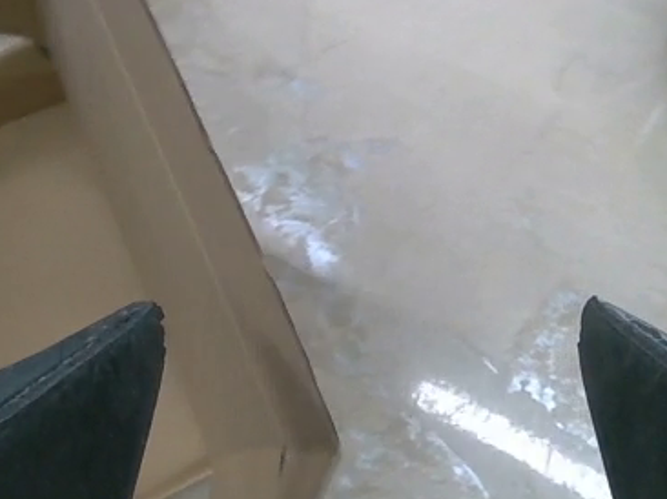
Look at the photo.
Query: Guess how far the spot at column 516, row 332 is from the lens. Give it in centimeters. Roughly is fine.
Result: 44 cm.
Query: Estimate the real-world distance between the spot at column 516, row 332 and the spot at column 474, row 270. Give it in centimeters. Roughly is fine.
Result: 5 cm.
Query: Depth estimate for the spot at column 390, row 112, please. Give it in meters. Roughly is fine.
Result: 0.51 m.
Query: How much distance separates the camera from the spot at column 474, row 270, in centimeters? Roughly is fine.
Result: 46 cm.
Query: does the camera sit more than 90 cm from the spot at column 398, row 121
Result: Nope.
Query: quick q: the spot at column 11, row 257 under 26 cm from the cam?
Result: Nope.
